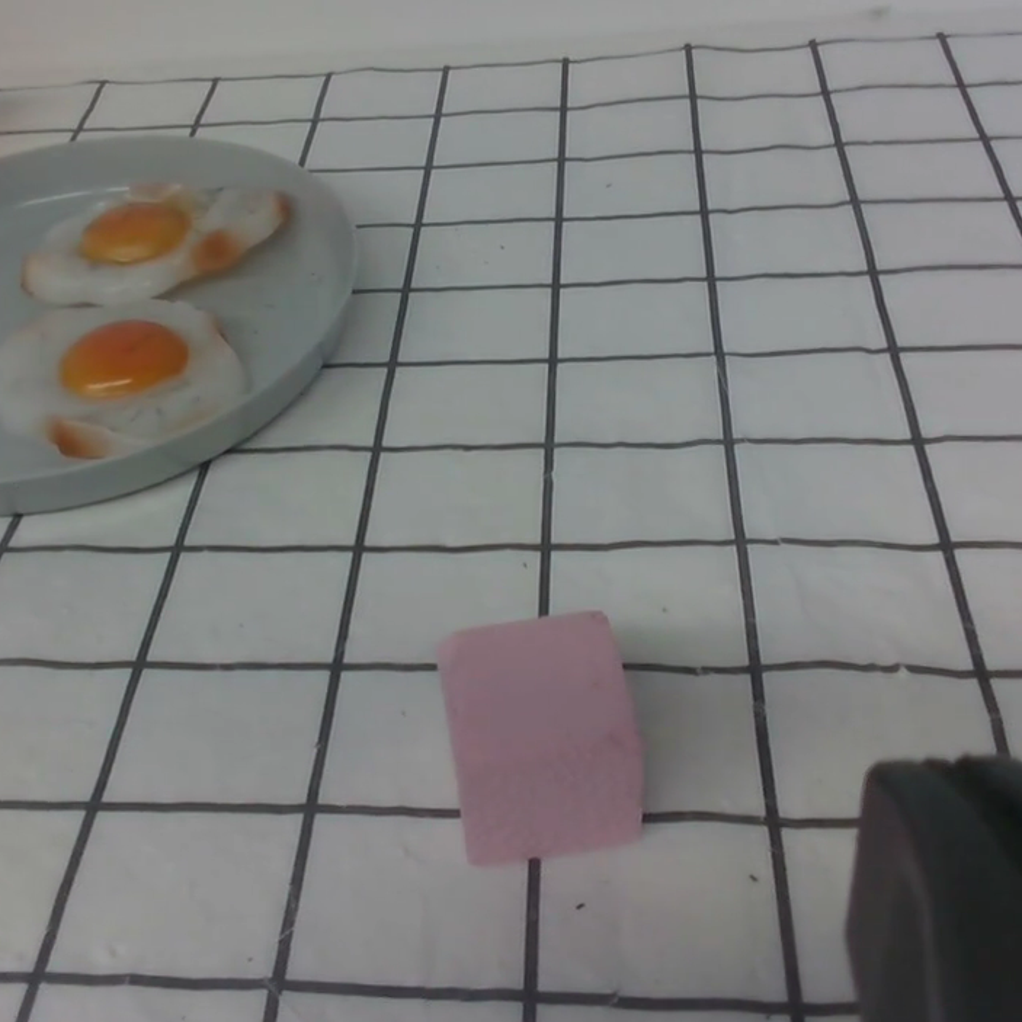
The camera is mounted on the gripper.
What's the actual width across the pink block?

35 millimetres

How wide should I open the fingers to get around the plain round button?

I don't see the plain round button anywhere in the frame.

